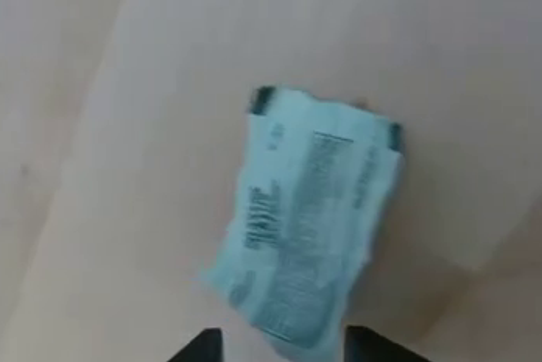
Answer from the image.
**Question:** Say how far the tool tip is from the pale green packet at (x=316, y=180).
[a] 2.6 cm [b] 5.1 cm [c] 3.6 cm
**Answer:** c

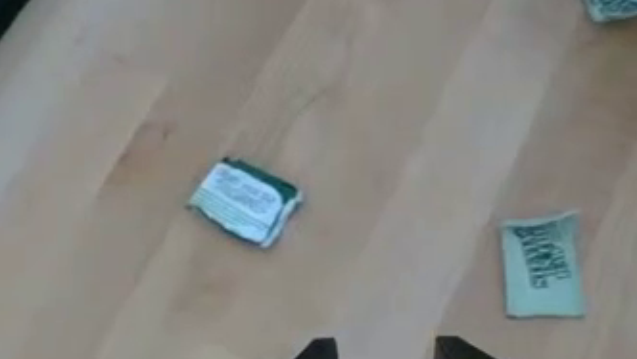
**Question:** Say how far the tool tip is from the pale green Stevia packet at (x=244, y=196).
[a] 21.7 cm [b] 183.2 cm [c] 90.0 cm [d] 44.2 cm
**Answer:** a

